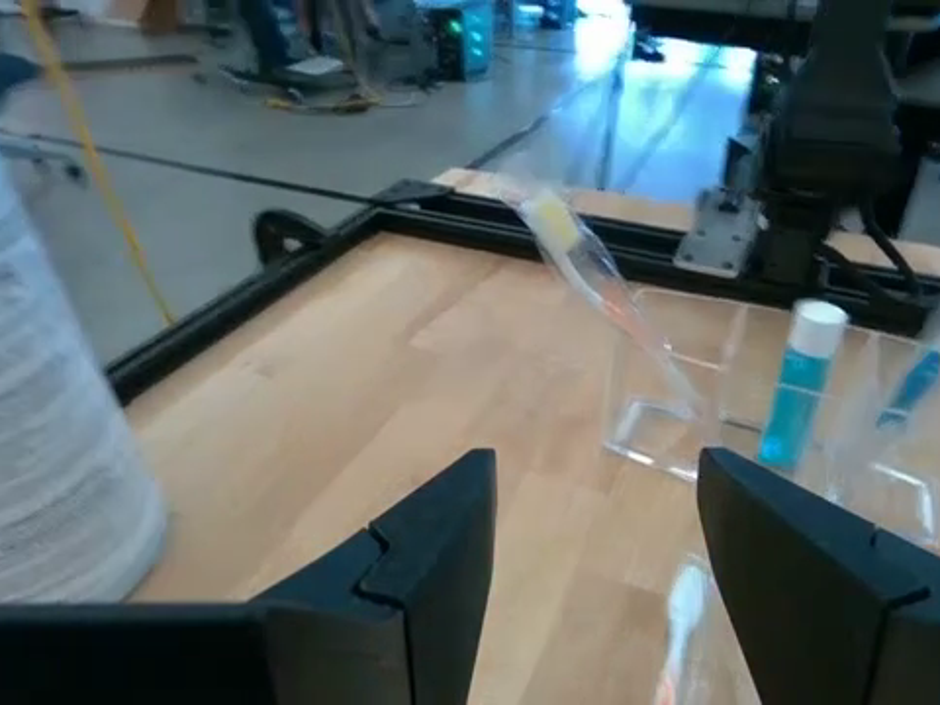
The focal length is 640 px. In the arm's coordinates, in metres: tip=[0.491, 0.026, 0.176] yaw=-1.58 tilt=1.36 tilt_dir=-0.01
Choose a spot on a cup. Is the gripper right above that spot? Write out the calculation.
Cup: pixel (788, 423)
Where the gripper would land: below the picture
Gap right in the picture ≈ 0.126 m
Gap up in the picture ≈ 0.182 m
Picture right, in the arm's axes = (cos(yaw), sin(yaw)) = (cos(-1.58), sin(-1.58)) = (-0.009, -1.000)
Picture up, in the arm's axes = (-sin(yaw), cos(yaw)) = (1.000, -0.009)
Move = gap right × picture right + gap up × picture up = 0.126 × (-0.009, -1.000) + 0.182 × (1.000, -0.009) = (0.181, -0.128) m
Target = tip + move = (0.491, 0.026) + (0.181, -0.128) = (0.672, -0.102) m
Distance to move = √(0.181² + (-0.128)²) = 0.222 m
Lined up (within 0.02 m)? 0.222 ≥ 0.02, so no
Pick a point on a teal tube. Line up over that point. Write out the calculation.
Teal tube: pixel (796, 382)
Where the gripper would land: below the picture
Gap right in the picture ≈ 0.123 m
Gap up in the picture ≈ 0.181 m
Picture right, in the arm's axes = (cos(yaw), sin(yaw)) = (cos(-1.58), sin(-1.58)) = (-0.009, -1.000)
Picture up, in the arm's axes = (-sin(yaw), cos(yaw)) = (1.000, -0.009)
Move = gap right × picture right + gap up × picture up = 0.123 × (-0.009, -1.000) + 0.181 × (1.000, -0.009) = (0.180, -0.125) m
Target = tip + move = (0.491, 0.026) + (0.180, -0.125) = (0.671, -0.099) m
Distance to move = √(0.180² + (-0.125)²) = 0.219 m
Lined up before the move (within 0.02 m)? 0.219 ≥ 0.02, so no
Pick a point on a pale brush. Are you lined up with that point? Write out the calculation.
Pale brush: pixel (578, 255)
Where the gripper would land: below the picture
Gap right in the picture ≈ 0.009 m
Gap up in the picture ≈ 0.181 m
Picture right, in the arm's axes = (cos(yaw), sin(yaw)) = (cos(-1.58), sin(-1.58)) = (-0.009, -1.000)
Picture up, in the arm's axes = (-sin(yaw), cos(yaw)) = (1.000, -0.009)
Move = gap right × picture right + gap up × picture up = 0.009 × (-0.009, -1.000) + 0.181 × (1.000, -0.009) = (0.181, -0.011) m
Target = tip + move = (0.491, 0.026) + (0.181, -0.011) = (0.672, 0.015) m
Distance to move = √(0.181² + (-0.011)²) = 0.181 m
Lined up (within 0.02 m)? 0.181 ≥ 0.02, so no
